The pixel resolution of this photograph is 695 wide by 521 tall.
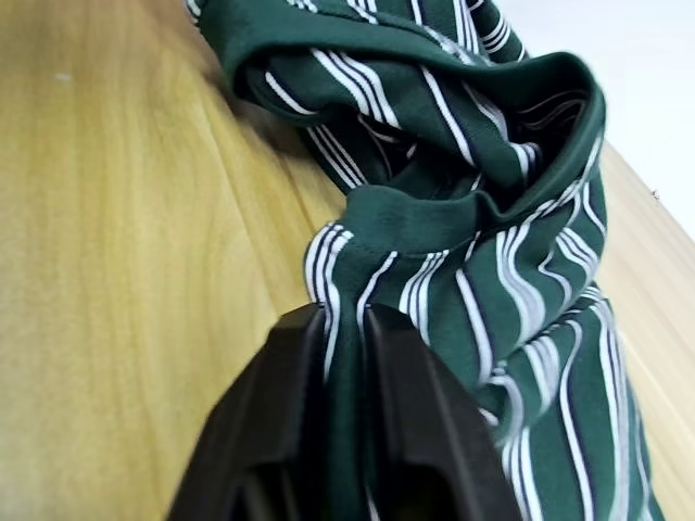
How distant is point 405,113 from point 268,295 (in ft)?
0.280

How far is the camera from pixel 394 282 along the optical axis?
4.36 inches

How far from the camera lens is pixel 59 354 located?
0.076 metres

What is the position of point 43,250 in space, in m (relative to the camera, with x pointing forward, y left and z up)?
(0.080, 0.074, 0.007)

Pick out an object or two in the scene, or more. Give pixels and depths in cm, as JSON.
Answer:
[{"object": "T-shirt", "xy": [477, 217], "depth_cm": 11.9}]

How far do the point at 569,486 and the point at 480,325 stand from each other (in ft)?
0.187

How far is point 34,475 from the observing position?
0.062 metres

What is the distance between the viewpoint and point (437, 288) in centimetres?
11.1

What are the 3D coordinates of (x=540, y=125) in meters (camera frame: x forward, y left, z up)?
(0.131, -0.077, 0.061)

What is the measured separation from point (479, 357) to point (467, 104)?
0.093m

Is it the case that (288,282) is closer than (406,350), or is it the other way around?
(406,350)

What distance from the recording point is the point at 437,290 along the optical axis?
0.111 metres

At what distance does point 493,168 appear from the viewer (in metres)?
0.124

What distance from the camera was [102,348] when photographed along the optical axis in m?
0.076

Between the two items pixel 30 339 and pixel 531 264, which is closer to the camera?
pixel 30 339

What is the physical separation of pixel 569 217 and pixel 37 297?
0.553 ft

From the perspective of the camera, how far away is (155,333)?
0.280ft

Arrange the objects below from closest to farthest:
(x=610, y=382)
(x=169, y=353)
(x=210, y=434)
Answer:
(x=210, y=434)
(x=169, y=353)
(x=610, y=382)
